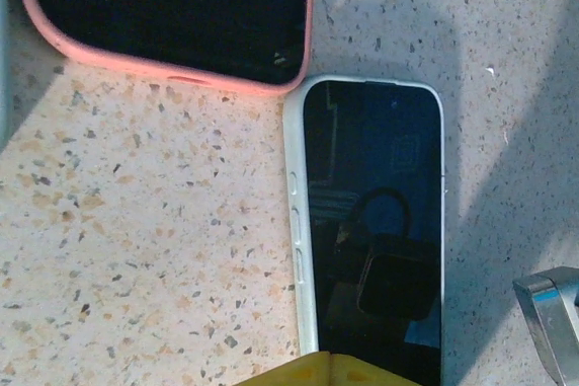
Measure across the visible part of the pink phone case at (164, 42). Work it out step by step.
True span ≈ 7.0 cm
Edge pixels: (48, 42), (310, 42)
Span in the image = 310 − 48 = 262 px
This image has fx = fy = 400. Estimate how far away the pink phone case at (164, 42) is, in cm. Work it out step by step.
Distance = focal length × true span / span in the image = 400 × 7.0 / 262 = 10.7 cm
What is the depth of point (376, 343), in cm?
15.6
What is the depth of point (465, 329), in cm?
21.5
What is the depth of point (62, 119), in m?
0.10
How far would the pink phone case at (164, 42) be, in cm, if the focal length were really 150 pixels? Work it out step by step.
Distance = focal length × true span / span in the image = 150 × 7.0 / 262 = 4.0 cm
